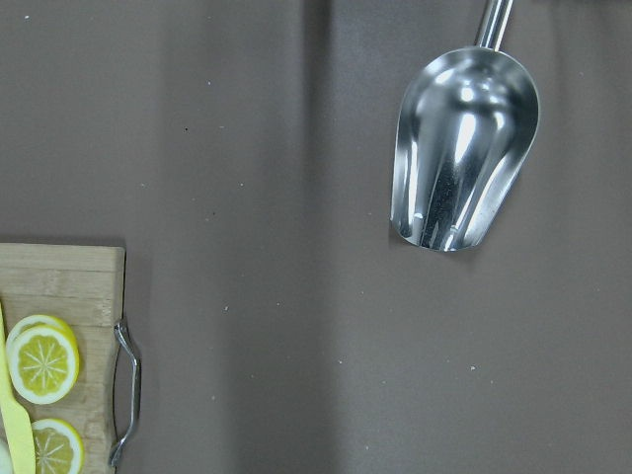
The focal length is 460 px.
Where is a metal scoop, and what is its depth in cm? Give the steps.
Position in the image: (468, 114)
Opposite edges: (400, 113), (534, 134)
Size in the image = √((534 - 400)² + (134 - 113)²) = 136 px
Actual size ≈ 9.5 cm
Depth = focal length · actual size / size in the image = 460 · 9.5 / 136 = 32.1 cm
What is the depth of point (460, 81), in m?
0.33
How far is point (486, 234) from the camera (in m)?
0.36
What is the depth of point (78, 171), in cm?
39.4
